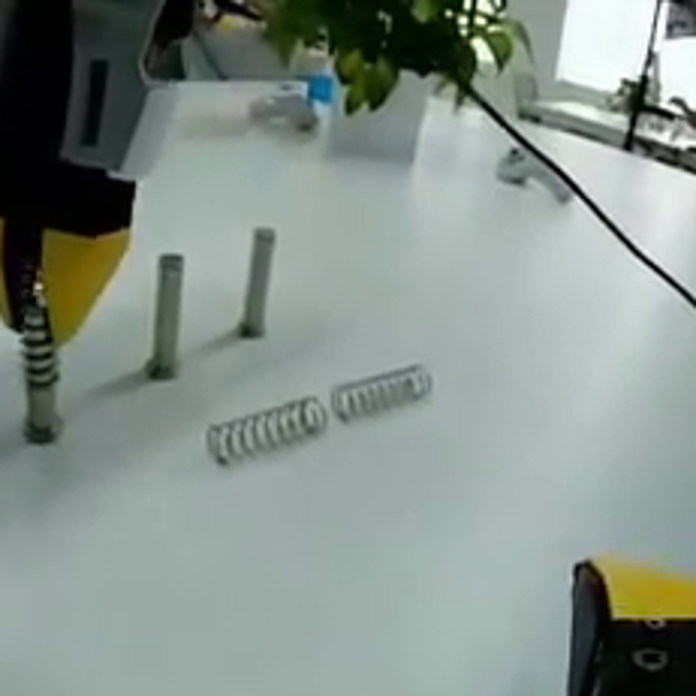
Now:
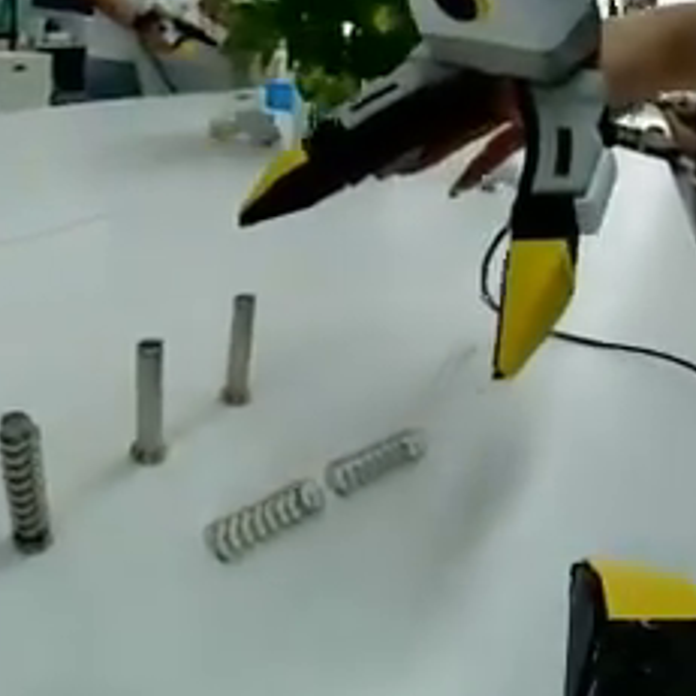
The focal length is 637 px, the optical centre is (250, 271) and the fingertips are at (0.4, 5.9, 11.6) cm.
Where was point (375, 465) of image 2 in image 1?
[379, 396]
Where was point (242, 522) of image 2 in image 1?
[245, 429]
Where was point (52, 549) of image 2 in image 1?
[61, 444]
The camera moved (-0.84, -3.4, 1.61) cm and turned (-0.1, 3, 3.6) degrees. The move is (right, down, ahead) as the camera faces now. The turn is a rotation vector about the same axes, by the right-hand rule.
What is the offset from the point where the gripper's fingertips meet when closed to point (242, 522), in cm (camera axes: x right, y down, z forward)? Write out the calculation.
In image 1: (245, 429)
Lens distortion: too large to triangulate
Depth ~ 23.6 cm
Right of the camera ~ -0.3 cm
Down from the camera ~ 9.8 cm
From the fingertips = (right, down, depth) - fingertips = (-0.3, 9.8, 23.6) - (0.4, 5.9, 11.6) = (-0.7, 3.9, 12.0) cm
Is that point where the fingertips would close? no
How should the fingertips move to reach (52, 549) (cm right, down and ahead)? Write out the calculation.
In image 1: (61, 444)
Lens distortion: too large to triangulate
Depth ~ 21.9 cm
Right of the camera ~ -7.6 cm
Down from the camera ~ 10.6 cm
From the fingertips = (right, down, depth) - fingertips = (-7.6, 10.6, 21.9) - (0.4, 5.9, 11.6) = (-8.0, 4.7, 10.3) cm
Is that point where the fingertips would close? no
